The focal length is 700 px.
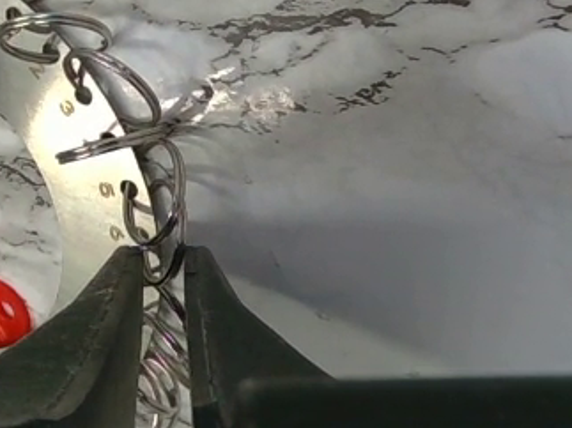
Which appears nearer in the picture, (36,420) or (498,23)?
(36,420)

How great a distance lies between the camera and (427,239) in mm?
134

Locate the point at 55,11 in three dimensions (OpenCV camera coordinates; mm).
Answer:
(-49, -43, 140)

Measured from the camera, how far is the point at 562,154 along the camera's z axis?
4.68 inches

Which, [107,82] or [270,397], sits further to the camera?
[107,82]

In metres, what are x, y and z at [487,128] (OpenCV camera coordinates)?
(0.033, -0.015, 0.121)

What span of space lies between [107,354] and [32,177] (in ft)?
0.30

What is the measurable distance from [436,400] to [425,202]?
0.10 metres

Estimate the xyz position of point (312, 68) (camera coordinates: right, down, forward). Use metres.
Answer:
(0.005, -0.027, 0.127)

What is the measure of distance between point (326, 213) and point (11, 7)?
8.0cm

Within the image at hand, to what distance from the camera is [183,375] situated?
0.17 metres

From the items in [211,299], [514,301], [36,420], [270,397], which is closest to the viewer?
[270,397]

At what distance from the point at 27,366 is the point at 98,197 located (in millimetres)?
78

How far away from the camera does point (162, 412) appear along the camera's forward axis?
0.601ft

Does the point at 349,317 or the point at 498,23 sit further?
the point at 349,317

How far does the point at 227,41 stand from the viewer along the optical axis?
13.1 centimetres

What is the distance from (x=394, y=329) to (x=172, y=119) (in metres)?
0.06

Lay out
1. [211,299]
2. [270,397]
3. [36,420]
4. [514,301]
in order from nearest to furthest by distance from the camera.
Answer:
[270,397], [36,420], [211,299], [514,301]

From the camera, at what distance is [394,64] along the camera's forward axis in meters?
0.12

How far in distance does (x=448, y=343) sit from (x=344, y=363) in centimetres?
2.3

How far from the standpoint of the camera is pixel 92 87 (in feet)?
0.47

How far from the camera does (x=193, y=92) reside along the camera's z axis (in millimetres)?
138

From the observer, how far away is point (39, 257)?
0.580ft
